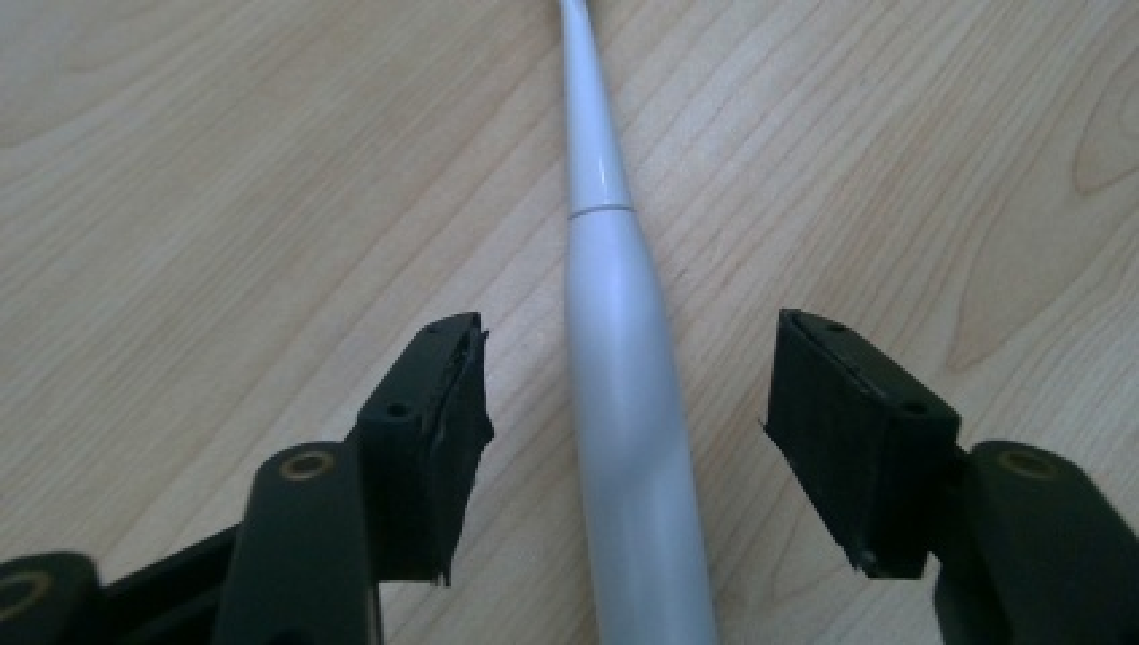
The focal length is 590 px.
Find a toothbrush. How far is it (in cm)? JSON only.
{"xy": [635, 458], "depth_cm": 10.1}
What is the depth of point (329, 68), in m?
0.161
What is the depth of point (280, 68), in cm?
16.2
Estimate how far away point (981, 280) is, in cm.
14.2
